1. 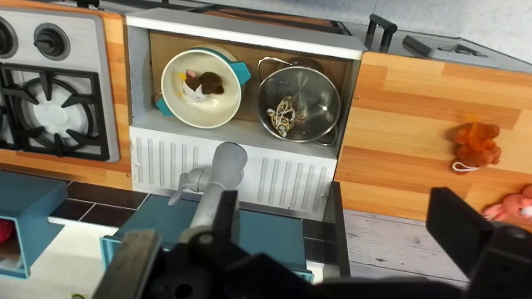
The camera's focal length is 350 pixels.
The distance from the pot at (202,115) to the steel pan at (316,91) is 18.3 centimeters.
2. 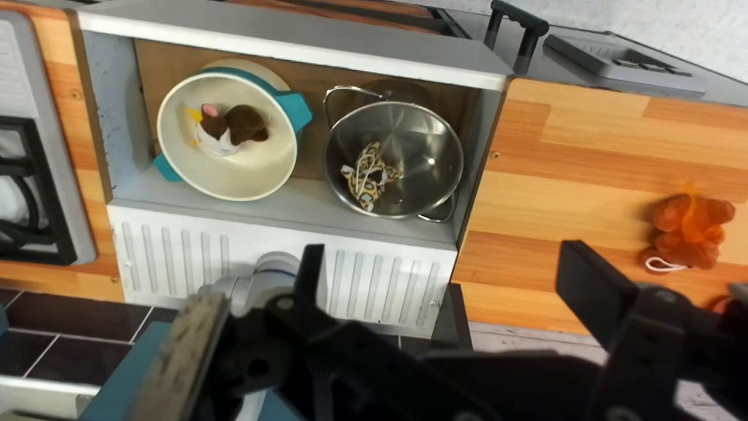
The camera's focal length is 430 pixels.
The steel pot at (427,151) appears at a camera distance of 39.0 centimeters.
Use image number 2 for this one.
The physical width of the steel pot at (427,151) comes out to 12.3 centimeters.
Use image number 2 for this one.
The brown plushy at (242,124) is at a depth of 39.1 centimeters.
